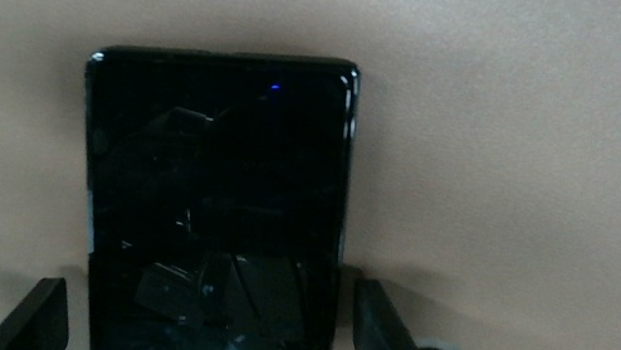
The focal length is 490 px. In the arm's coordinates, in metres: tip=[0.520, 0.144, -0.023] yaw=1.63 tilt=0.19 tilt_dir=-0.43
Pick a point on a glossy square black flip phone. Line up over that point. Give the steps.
Glossy square black flip phone: at (219, 151)
Going straight down, the gripper lands at: (210, 290)
Error right in the image ≈ 0.007 m
Error up in the image ≈ 0.058 m
Image right, in the arm's axes = (cos(yaw), sin(yaw)) = (cos(1.63), sin(1.63)) = (-0.059, 0.998)
Image up, in the arm's axes = (-sin(yaw), cos(yaw)) = (-0.998, -0.059)
Move = error right × image right + error up × image up = 0.007 × (-0.059, 0.998) + 0.058 × (-0.998, -0.059) = (-0.058, 0.004) m
Target = tip + move = (0.520, 0.144) + (-0.058, 0.004) = (0.462, 0.148) m
Length of the move = √((-0.058)² + 0.004²) = 0.058 m
Lined up before the move (within 0.02 m)? 0.058 ≥ 0.02, so no
